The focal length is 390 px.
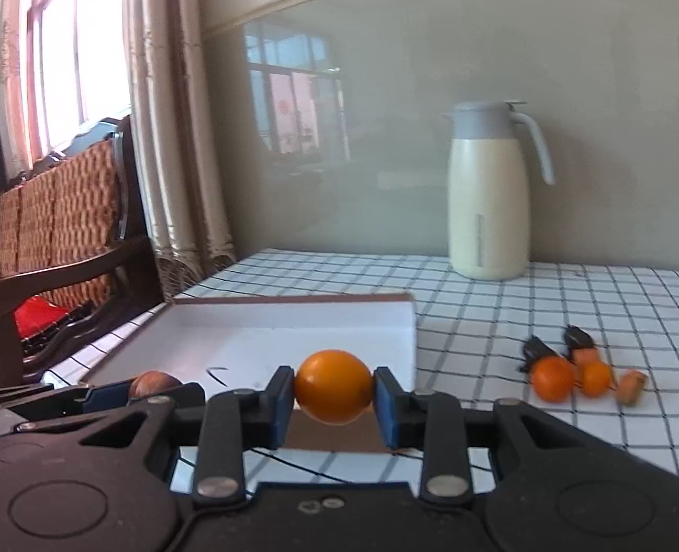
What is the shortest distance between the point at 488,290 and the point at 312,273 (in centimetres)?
30.4

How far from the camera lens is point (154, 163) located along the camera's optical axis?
30.72 inches

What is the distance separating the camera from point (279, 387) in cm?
11.6

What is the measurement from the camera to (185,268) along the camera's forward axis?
0.837 metres

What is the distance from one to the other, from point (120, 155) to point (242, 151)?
333 millimetres

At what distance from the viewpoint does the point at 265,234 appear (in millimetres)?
884

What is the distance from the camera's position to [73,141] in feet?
3.522

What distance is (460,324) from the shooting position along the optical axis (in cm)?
46.2

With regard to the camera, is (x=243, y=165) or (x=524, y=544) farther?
(x=243, y=165)

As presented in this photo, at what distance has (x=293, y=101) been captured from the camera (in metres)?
0.746

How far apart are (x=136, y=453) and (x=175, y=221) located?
82.7cm

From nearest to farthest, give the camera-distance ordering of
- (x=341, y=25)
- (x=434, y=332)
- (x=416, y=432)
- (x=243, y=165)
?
(x=416, y=432)
(x=434, y=332)
(x=341, y=25)
(x=243, y=165)

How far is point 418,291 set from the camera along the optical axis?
1.866 feet

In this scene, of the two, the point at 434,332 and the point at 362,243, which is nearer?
the point at 434,332

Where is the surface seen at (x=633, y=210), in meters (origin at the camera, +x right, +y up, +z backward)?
(0.503, 0.115, -0.524)

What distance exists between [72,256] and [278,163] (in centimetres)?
73.5

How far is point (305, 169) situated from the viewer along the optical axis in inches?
31.02

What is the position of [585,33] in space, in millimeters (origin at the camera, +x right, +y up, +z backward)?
(410, 405, -461)

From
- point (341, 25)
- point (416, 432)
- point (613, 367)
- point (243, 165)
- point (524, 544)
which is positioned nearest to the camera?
point (524, 544)

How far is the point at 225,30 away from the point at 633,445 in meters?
1.019

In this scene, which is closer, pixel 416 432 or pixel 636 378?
pixel 416 432

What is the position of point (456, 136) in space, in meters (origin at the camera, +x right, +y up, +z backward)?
(0.177, 0.211, -0.547)

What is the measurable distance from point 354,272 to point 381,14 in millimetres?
488
